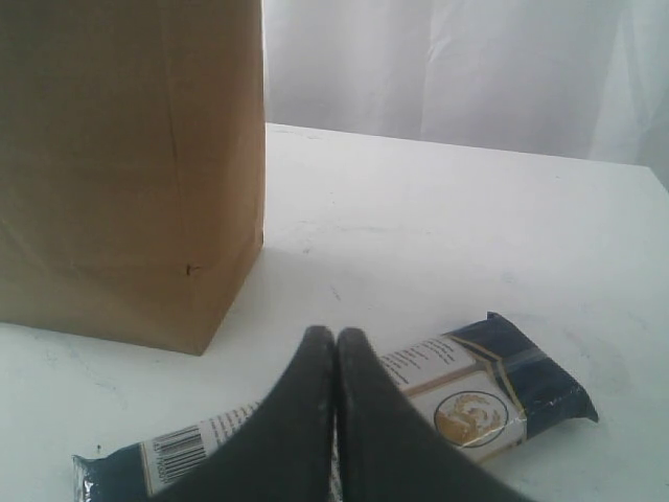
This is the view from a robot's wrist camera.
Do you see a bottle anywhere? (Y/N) N
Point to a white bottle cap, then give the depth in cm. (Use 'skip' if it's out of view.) skip
